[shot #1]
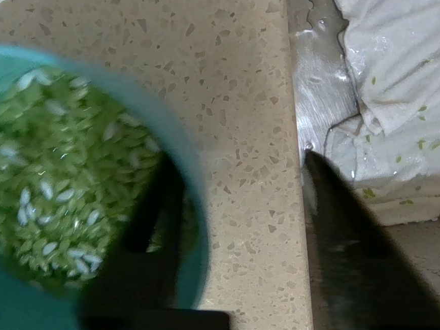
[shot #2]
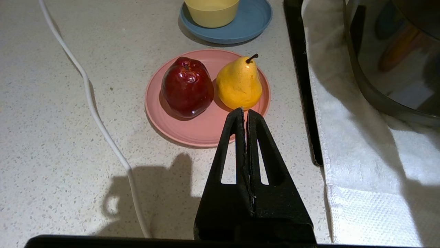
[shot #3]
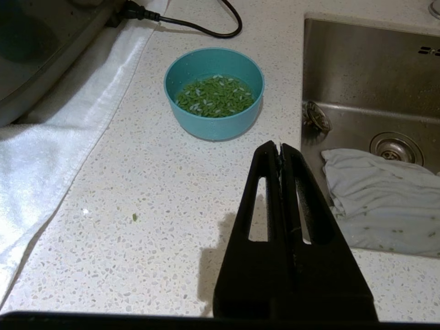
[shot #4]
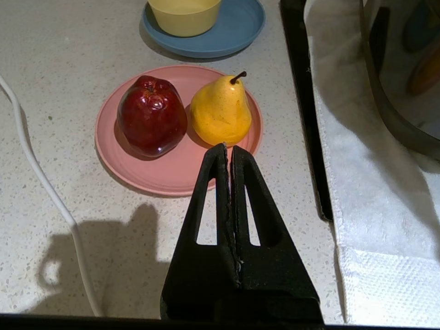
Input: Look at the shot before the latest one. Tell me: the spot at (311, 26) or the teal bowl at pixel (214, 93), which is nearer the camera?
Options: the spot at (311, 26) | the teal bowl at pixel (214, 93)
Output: the teal bowl at pixel (214, 93)
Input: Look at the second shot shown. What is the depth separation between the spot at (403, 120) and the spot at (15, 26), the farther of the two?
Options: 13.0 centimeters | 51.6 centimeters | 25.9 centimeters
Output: 13.0 centimeters
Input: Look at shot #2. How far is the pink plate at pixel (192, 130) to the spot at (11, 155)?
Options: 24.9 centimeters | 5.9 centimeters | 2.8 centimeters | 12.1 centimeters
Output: 24.9 centimeters
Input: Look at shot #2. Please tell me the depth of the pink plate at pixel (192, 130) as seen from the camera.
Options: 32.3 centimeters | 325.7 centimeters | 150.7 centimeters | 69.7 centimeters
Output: 32.3 centimeters
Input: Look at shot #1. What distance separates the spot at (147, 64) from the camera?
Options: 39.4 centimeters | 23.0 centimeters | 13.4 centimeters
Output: 13.4 centimeters
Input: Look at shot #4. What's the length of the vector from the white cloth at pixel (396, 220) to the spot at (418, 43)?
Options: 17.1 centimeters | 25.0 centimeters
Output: 17.1 centimeters
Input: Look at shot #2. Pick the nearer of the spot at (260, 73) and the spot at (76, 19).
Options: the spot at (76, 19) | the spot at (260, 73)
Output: the spot at (260, 73)
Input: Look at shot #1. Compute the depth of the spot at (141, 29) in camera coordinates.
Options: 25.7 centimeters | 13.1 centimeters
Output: 13.1 centimeters
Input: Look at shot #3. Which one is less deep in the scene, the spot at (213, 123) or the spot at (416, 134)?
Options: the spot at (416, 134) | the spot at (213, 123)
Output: the spot at (213, 123)
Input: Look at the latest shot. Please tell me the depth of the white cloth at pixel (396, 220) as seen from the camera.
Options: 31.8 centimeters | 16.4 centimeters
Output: 31.8 centimeters
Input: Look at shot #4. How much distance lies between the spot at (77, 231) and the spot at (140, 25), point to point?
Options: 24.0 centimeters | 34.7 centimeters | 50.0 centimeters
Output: 34.7 centimeters
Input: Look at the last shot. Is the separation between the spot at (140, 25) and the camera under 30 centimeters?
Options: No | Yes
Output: No
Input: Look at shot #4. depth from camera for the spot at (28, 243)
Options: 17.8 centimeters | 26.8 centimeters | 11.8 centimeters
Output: 26.8 centimeters
